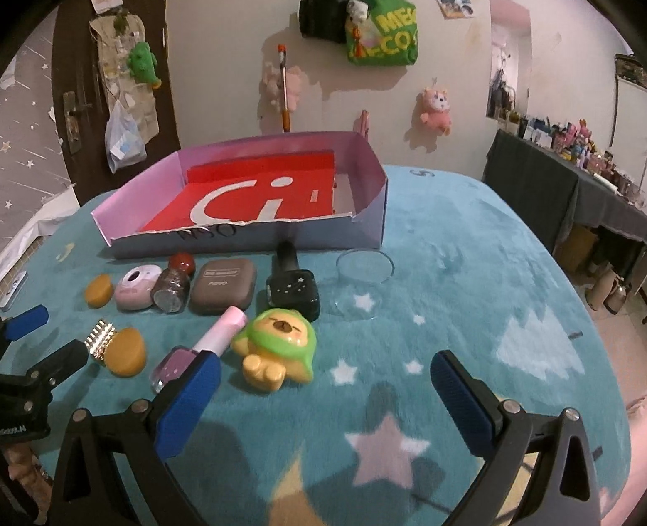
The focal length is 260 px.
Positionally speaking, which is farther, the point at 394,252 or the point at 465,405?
the point at 394,252

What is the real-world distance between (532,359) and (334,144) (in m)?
0.37

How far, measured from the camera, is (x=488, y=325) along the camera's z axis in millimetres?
155

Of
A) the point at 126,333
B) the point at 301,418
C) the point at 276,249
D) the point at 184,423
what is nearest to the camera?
the point at 184,423

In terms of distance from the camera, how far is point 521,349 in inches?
5.29

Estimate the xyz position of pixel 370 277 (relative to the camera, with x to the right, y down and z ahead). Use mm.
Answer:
(37, 11, 200)

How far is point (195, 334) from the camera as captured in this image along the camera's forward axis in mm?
161

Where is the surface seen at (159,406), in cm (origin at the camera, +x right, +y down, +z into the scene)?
(-5.4, 4.6, 6.0)

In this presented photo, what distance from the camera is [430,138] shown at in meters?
1.16

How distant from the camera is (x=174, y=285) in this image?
168mm

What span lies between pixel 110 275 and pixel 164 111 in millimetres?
1314

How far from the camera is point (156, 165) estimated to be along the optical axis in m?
0.31

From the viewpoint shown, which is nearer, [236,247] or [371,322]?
[371,322]

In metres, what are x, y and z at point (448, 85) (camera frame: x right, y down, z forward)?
(0.637, -0.927, 0.958)

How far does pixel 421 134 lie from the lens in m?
1.16

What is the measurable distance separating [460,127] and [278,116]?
3.176 ft

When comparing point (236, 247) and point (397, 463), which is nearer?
point (397, 463)

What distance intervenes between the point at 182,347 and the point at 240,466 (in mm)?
78

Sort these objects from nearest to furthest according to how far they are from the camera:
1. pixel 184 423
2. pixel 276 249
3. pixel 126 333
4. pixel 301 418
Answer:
1. pixel 184 423
2. pixel 301 418
3. pixel 126 333
4. pixel 276 249

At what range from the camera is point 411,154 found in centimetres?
123.6

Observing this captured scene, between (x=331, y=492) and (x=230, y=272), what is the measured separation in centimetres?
16.0

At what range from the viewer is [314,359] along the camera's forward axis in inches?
5.76

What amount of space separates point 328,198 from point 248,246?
0.13 metres
